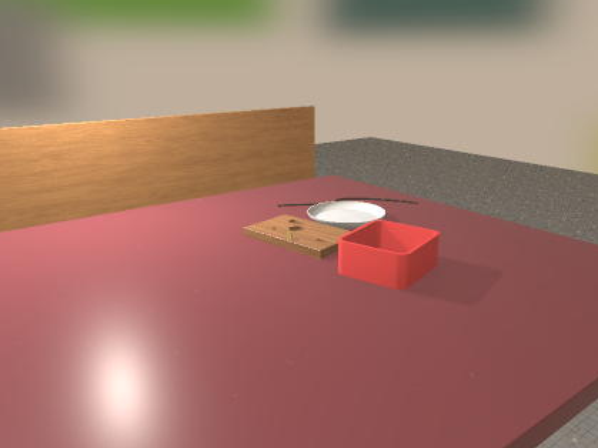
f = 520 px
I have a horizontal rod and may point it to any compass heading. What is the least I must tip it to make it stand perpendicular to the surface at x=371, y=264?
0°
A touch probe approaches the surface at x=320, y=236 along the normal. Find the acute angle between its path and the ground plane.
90°
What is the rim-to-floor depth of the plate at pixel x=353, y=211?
16 millimetres
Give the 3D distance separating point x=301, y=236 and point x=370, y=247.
206 millimetres
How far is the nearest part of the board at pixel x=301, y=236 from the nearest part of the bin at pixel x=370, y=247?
44 millimetres
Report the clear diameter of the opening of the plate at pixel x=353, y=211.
163 millimetres
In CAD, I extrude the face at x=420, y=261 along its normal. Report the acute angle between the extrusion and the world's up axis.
90°
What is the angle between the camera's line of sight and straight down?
72°
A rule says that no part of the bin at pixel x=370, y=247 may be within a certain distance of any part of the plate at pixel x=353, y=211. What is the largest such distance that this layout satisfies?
102 millimetres
